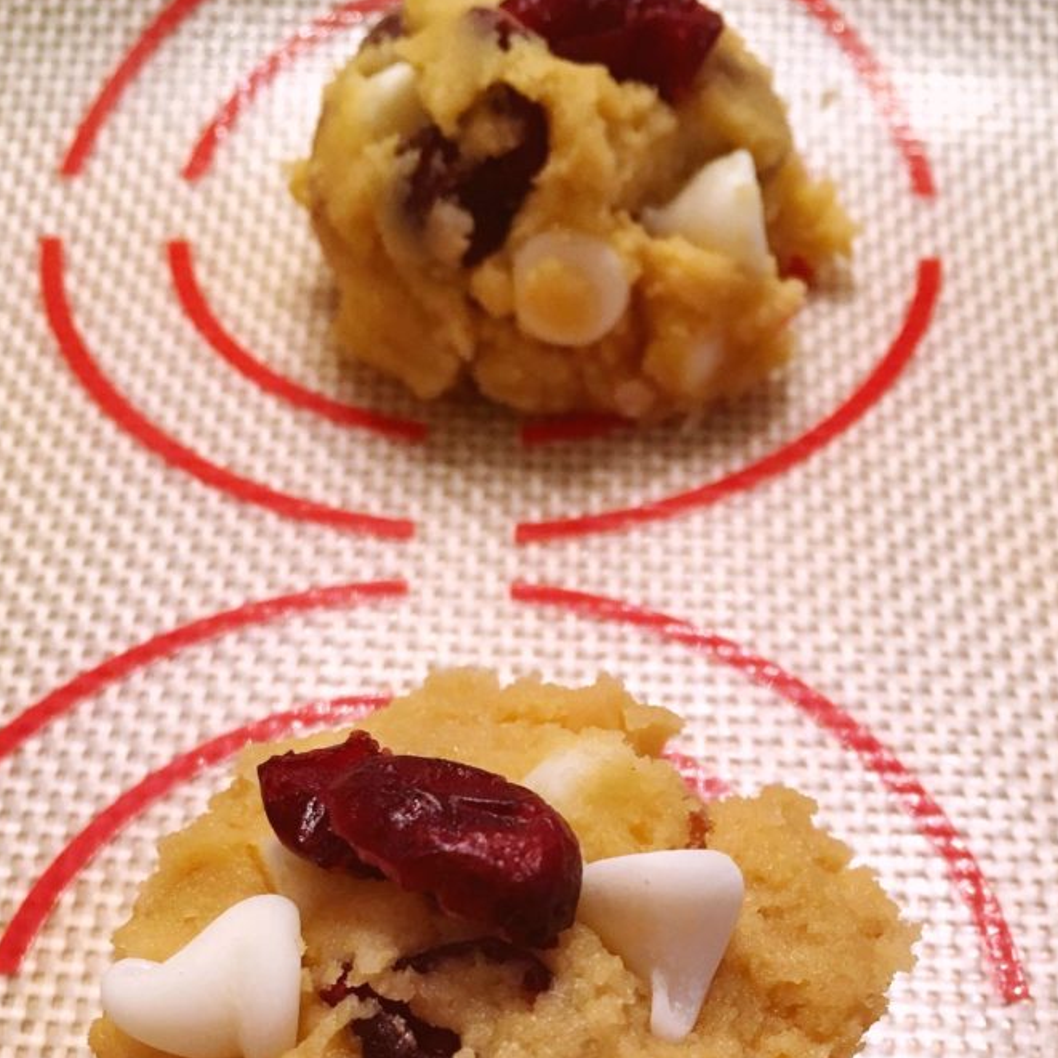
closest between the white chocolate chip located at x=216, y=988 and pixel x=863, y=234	The white chocolate chip located at x=216, y=988.
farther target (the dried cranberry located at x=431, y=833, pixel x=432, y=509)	Pixel x=432, y=509.
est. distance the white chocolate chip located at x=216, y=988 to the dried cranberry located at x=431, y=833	14 millimetres.
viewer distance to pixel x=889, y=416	185 millimetres.
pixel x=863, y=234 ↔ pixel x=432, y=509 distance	39 millimetres.
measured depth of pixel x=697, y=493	182 millimetres.
